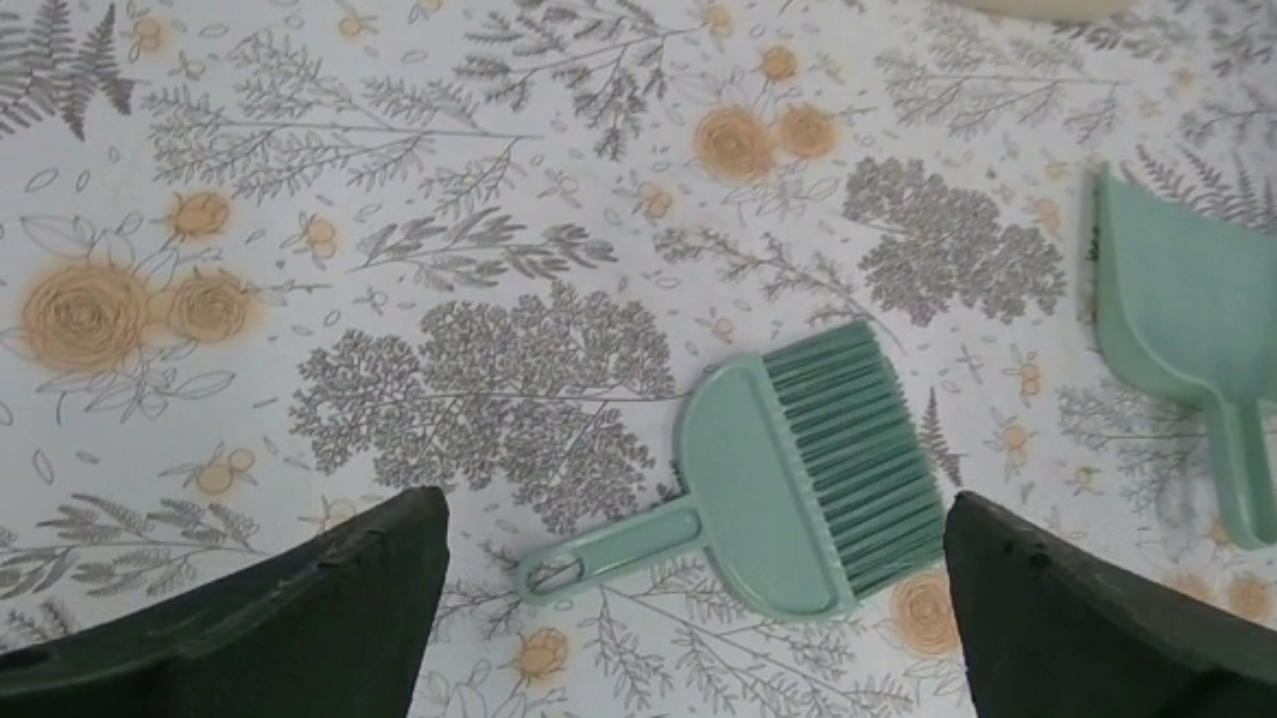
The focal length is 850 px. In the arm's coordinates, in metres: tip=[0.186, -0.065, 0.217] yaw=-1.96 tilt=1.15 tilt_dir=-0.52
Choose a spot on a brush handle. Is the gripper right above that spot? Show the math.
Brush handle: at (636, 546)
Spot straight below the gripper: (548, 574)
Offset right in the image ≈ 0.036 m
Offset up in the image ≈ 0.013 m
Image right, in the arm's axes = (cos(yaw), sin(yaw)) = (cos(-1.96), sin(-1.96)) = (-0.379, -0.925)
Image up, in the arm's axes = (-sin(yaw), cos(yaw)) = (0.925, -0.379)
Move = offset right × image right + offset up × image up = 0.036 × (-0.379, -0.925) + 0.013 × (0.925, -0.379) = (-0.002, -0.038) m
Target = tip + move = (0.186, -0.065) + (-0.002, -0.038) = (0.184, -0.103) m
Length of the move = √((-0.002)² + (-0.038)²) = 0.038 m
Lined up (within 0.02 m)? 0.038 ≥ 0.02, so no
